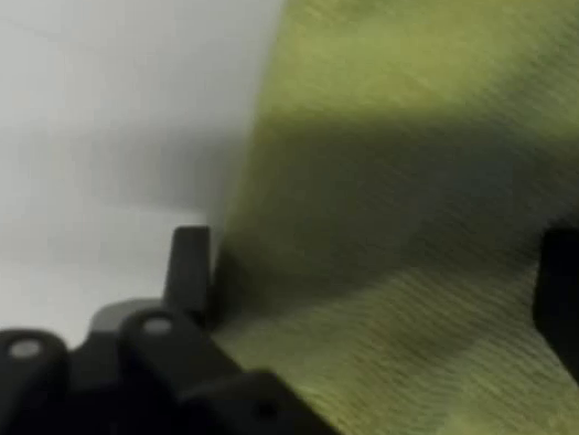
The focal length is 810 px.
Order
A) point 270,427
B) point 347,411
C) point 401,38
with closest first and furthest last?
1. point 270,427
2. point 401,38
3. point 347,411

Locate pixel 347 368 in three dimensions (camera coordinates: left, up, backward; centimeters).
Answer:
(-1.1, -2.9, -16.3)

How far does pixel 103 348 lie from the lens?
123 mm

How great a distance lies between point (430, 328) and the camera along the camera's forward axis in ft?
0.529

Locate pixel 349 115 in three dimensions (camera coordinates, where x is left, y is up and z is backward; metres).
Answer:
(-0.011, 0.019, -0.149)

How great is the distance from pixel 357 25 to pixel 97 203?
72mm

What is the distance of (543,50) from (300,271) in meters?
0.060

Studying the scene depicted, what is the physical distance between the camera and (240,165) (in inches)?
6.78

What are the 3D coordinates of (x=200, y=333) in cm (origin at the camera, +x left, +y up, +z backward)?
(1.3, -1.7, -12.1)

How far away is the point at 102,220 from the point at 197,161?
2.6cm

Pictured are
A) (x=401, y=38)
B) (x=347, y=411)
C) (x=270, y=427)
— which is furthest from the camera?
(x=347, y=411)

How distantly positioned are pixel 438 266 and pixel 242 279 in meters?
0.038

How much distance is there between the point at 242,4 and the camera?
0.532 ft

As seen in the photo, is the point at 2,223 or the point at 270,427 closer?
the point at 270,427

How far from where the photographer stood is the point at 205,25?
16.4 centimetres

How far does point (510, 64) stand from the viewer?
0.144 metres

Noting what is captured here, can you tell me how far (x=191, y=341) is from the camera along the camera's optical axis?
118 mm

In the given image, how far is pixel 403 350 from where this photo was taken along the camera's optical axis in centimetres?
16.2

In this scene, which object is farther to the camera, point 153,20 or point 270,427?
point 153,20

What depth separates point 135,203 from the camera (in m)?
0.177

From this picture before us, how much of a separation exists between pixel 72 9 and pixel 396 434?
10.9 cm

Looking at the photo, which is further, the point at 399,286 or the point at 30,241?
the point at 30,241

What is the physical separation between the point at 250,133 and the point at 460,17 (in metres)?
0.045
